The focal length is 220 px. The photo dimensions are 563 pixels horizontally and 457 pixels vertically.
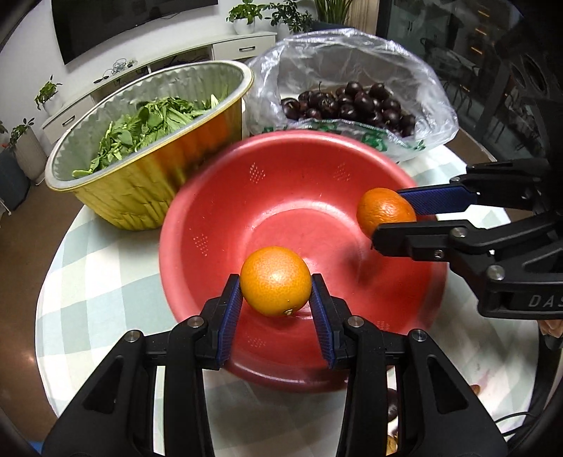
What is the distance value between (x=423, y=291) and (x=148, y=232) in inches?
9.49

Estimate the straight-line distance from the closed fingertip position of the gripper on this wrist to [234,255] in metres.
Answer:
0.057

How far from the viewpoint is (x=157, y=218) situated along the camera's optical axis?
0.183m

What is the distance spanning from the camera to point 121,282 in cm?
16.4

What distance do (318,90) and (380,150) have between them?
163 millimetres

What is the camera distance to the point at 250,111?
200 millimetres

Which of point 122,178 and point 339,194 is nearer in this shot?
point 122,178

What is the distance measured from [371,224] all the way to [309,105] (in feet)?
0.819

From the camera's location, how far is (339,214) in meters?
0.199

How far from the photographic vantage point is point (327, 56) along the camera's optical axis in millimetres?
211

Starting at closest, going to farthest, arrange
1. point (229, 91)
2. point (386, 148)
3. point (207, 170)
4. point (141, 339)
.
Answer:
point (141, 339) < point (207, 170) < point (386, 148) < point (229, 91)

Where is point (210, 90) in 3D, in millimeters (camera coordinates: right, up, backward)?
(-88, 184, -246)

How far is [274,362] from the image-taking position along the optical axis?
0.303ft

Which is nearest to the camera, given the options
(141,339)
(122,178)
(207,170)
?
(141,339)

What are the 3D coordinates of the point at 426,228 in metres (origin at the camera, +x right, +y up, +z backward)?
(0.068, -0.001, -0.081)

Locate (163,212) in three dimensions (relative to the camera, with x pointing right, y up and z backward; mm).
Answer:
(-101, 12, -178)

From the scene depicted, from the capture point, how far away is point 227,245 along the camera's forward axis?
17.6 centimetres

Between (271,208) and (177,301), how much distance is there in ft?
0.400

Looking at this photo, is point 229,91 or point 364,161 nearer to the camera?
point 364,161

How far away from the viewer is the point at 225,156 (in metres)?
0.168

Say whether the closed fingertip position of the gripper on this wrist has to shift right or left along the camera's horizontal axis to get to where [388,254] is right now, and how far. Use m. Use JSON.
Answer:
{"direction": "right", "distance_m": 0.059}

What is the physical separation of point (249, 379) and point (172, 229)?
0.101 metres

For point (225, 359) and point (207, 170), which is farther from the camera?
point (207, 170)

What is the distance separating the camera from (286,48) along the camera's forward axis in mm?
191

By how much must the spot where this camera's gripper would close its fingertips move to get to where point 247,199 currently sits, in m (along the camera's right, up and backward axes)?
(-0.024, 0.058, -0.060)

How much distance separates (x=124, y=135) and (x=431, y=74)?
1.237 feet

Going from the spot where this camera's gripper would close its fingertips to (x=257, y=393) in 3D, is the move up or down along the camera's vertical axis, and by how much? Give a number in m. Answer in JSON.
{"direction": "down", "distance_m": 0.085}
